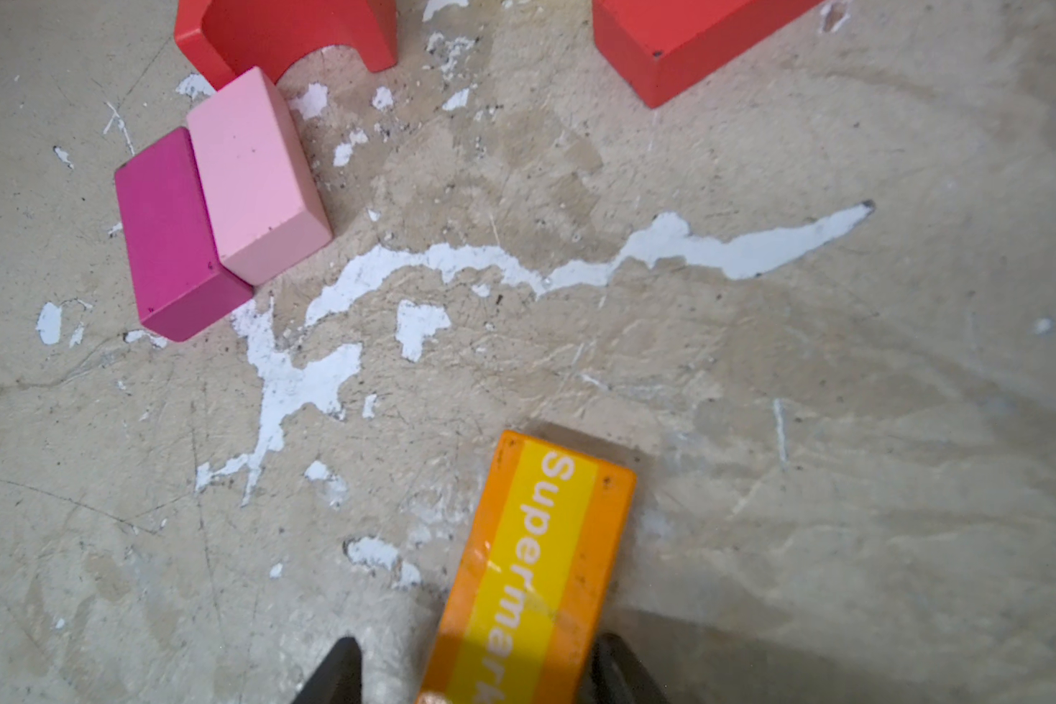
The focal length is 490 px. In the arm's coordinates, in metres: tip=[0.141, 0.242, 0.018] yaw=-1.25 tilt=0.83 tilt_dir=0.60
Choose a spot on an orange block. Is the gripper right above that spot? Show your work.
Orange block: pixel (525, 616)
Spot straight below the gripper: (470, 667)
Error right in the picture ≈ 0.013 m
Error up in the picture ≈ 0.009 m
Picture right, in the arm's axes = (cos(yaw), sin(yaw)) = (cos(-1.25), sin(-1.25)) = (0.315, -0.949)
Picture up, in the arm's axes = (-sin(yaw), cos(yaw)) = (0.949, 0.315)
Move = error right × picture right + error up × picture up = 0.013 × (0.315, -0.949) + 0.009 × (0.949, 0.315) = (0.013, -0.010) m
Goal = tip + move = (0.141, 0.242) + (0.013, -0.010) = (0.154, 0.232) m
Length of the move = √(0.013² + (-0.010)²) = 0.016 m
Lined up (within 0.02 m)? 0.016 < 0.02, so yes
